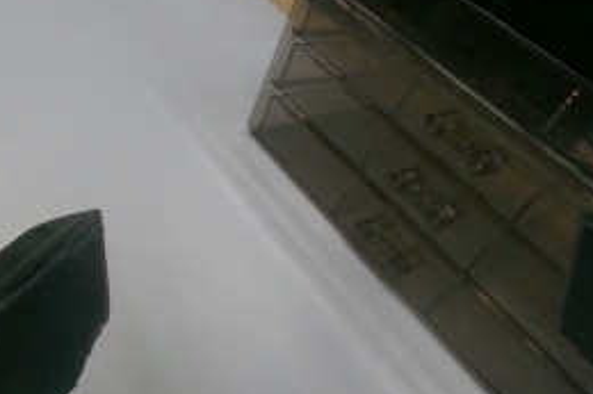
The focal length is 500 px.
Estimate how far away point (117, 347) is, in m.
0.185
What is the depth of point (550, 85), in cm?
29.5
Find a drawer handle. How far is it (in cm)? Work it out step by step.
Location: (441, 121)
Endpoints: (433, 114), (497, 169)
Apparent span = √((497 − 433)² + (169 − 114)²) = 84 px
Actual span ≈ 3.6 cm
Distance = focal length × actual span / apparent span = 500 × 3.6 / 84 = 21.4 cm
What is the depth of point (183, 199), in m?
0.251
